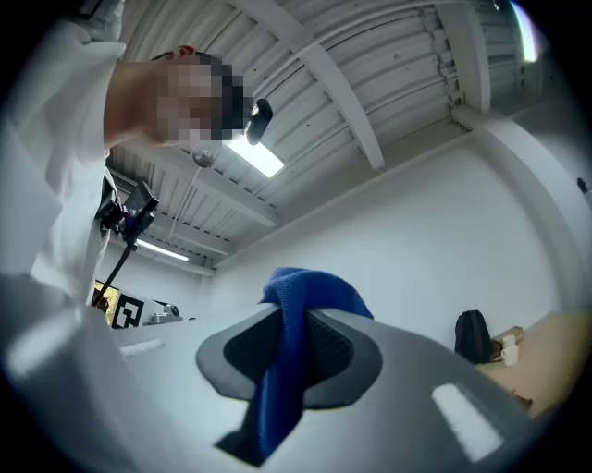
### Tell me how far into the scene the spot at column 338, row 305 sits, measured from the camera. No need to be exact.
From the lens, the spot at column 338, row 305 is about 10 cm away.

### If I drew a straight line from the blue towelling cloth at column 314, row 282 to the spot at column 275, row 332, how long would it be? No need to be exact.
Straight-line distance, the blue towelling cloth at column 314, row 282 to the spot at column 275, row 332: 5 cm.

